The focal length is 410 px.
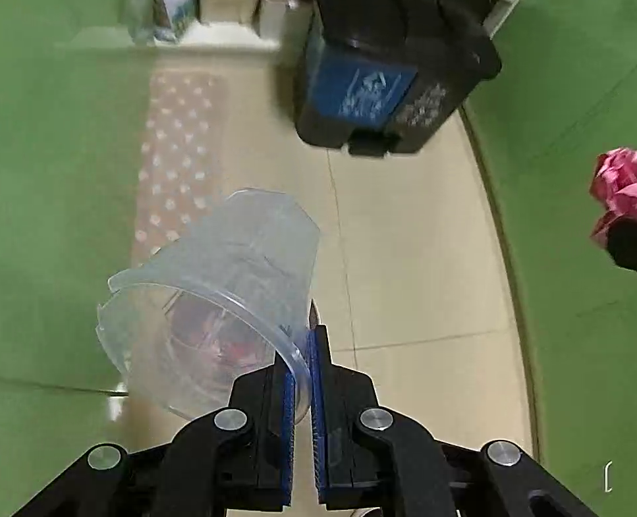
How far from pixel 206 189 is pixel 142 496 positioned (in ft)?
2.864

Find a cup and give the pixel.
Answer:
(218, 296)

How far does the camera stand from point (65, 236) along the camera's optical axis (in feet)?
1.197

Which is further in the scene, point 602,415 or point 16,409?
point 602,415

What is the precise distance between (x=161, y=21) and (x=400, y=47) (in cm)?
59.4

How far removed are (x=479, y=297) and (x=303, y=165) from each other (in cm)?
55.5

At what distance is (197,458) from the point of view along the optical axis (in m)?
0.068

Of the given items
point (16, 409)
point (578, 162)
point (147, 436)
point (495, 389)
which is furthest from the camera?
point (495, 389)

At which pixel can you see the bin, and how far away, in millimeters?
(389, 70), 725 millimeters

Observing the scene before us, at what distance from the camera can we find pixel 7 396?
20.7 cm

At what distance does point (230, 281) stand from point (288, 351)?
0.075ft

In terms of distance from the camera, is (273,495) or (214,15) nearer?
(273,495)

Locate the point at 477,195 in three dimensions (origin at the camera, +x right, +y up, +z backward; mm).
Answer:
(455, 176, -1084)

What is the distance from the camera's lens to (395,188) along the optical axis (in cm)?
101.7

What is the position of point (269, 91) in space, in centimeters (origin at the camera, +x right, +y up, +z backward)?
(-12.9, 45.0, -102.7)

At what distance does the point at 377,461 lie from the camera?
0.072 meters

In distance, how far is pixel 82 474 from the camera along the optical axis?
0.060 m

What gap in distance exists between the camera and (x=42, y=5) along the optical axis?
224 millimetres

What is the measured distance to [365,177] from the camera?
1004 mm
